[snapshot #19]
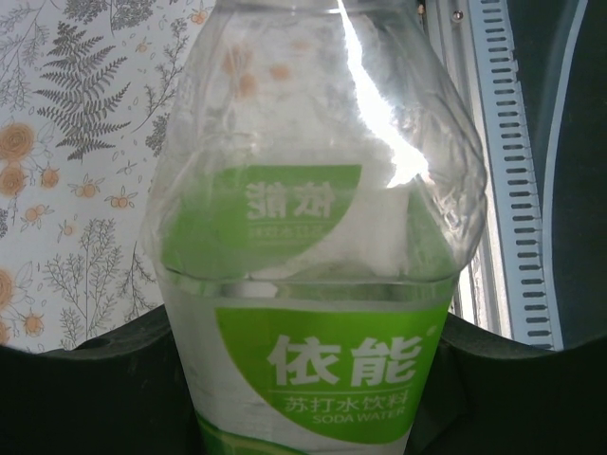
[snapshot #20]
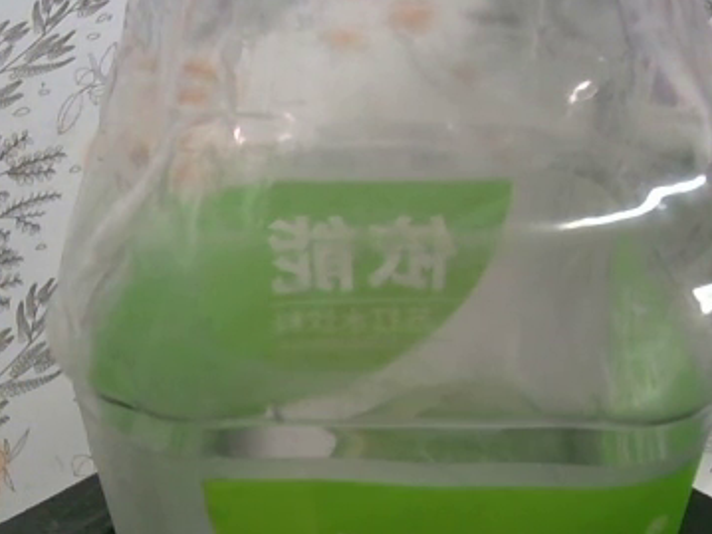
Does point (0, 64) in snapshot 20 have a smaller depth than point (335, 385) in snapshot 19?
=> no
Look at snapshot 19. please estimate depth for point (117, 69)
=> 37.8 cm
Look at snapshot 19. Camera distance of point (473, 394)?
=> 6.7 cm
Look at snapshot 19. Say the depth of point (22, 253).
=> 35.0 cm
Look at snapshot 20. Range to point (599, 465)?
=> 6.8 cm
